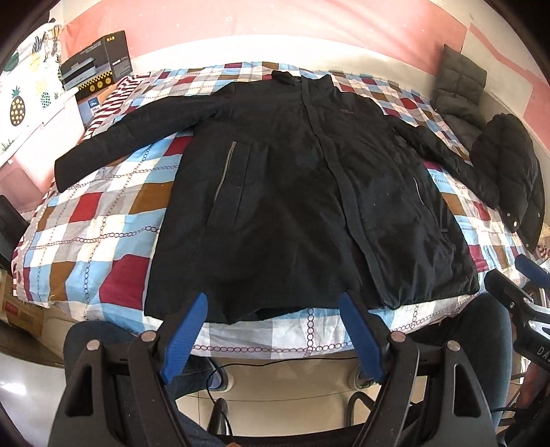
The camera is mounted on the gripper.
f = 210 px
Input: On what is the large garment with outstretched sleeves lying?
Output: The garment is lying on a surface covered with a multicoloured checked cloth.
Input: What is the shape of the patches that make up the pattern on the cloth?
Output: The patches on the cloth are square or rectangular.
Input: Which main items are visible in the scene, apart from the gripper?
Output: The visible items include black garments, a checked cloth, boxes, a cable and a white item with a pineapple print.
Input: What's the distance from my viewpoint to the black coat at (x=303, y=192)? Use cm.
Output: approx. 27 centimetres
